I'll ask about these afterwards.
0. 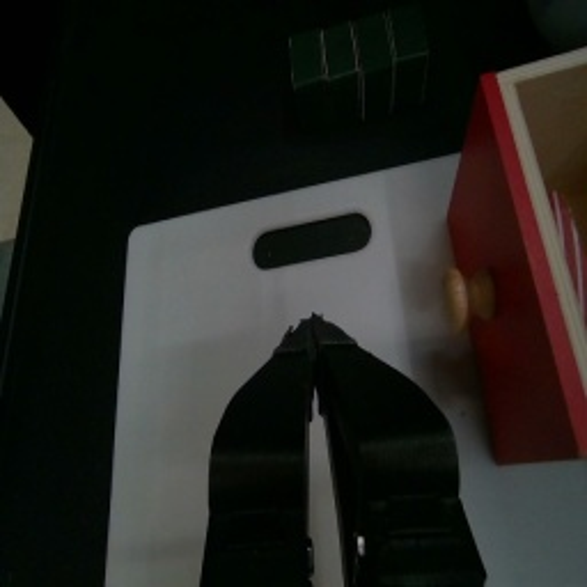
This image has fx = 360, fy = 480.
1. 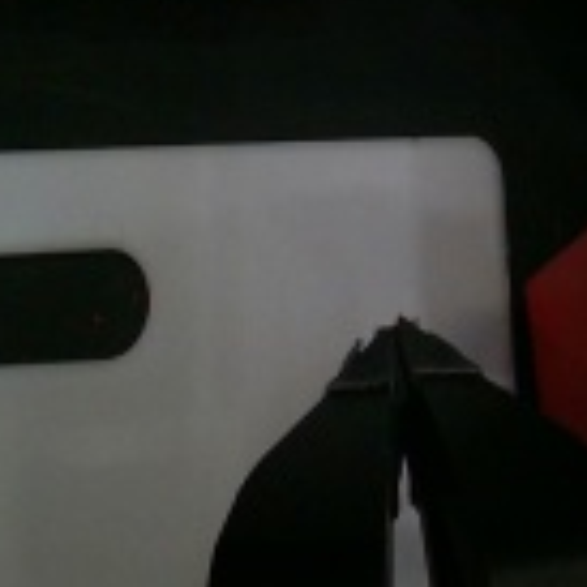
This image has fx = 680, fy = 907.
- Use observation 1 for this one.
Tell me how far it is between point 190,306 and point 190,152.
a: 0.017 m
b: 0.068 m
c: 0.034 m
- c
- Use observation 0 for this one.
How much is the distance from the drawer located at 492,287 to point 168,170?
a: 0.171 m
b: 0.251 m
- b
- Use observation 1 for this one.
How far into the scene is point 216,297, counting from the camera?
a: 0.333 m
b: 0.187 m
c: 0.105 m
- b
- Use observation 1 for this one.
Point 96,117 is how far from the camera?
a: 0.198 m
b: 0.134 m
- a
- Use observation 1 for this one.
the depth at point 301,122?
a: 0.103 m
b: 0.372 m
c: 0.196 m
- c
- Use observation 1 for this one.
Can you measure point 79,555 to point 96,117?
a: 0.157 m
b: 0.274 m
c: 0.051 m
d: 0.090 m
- d
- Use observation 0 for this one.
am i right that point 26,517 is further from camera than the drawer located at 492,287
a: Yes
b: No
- a
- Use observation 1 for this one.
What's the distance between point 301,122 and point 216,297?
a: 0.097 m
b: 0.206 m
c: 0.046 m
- c
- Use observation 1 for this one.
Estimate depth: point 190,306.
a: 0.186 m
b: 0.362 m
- a
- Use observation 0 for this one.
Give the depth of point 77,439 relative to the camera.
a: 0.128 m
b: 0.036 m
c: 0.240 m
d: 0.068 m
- c
